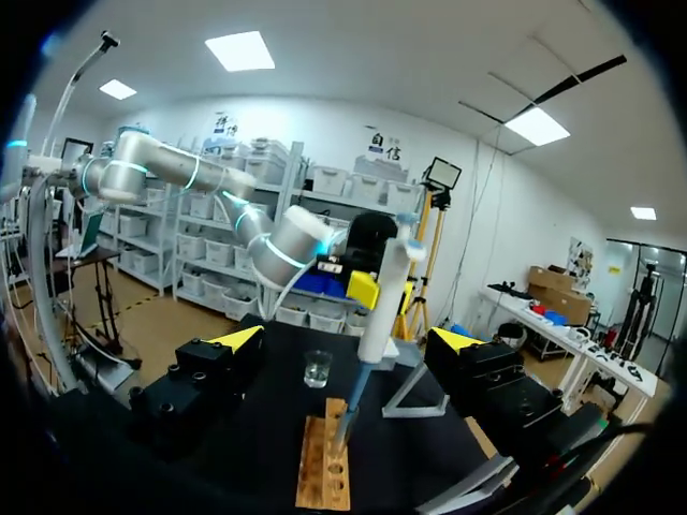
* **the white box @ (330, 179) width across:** 0.26 meters
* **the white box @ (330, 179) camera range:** 1.83 meters
